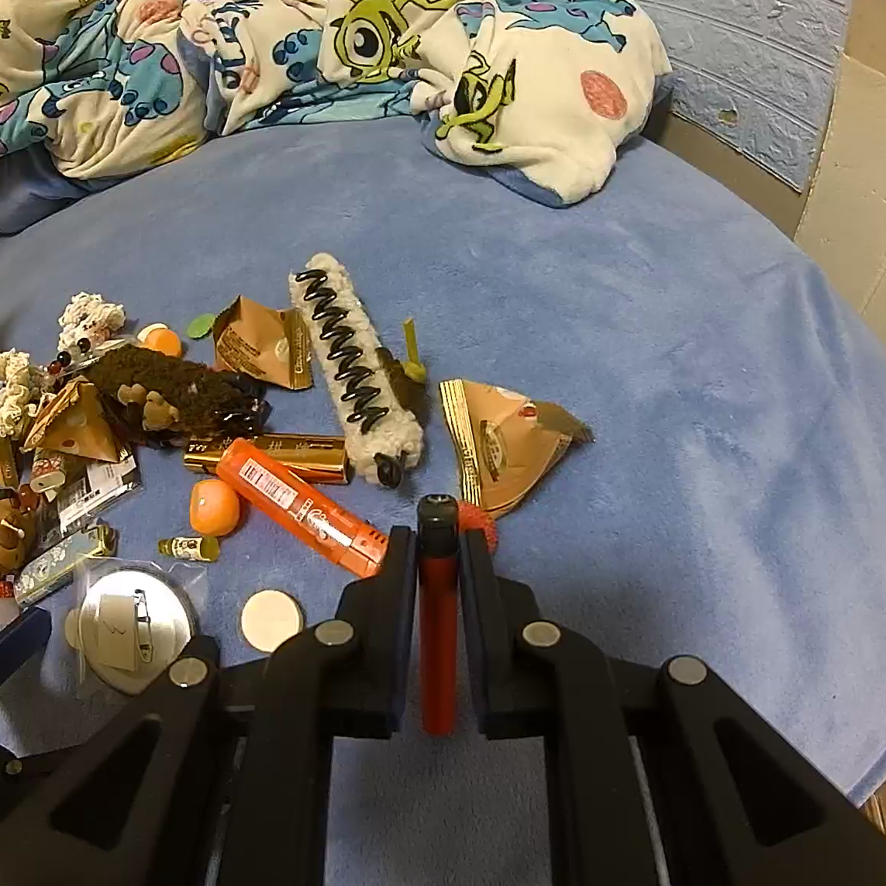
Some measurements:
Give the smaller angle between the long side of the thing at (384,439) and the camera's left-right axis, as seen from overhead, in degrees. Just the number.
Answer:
66
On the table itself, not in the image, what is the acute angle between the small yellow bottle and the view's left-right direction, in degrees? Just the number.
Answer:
9
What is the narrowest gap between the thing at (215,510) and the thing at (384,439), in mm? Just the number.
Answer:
50
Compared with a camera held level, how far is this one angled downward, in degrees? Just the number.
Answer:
57
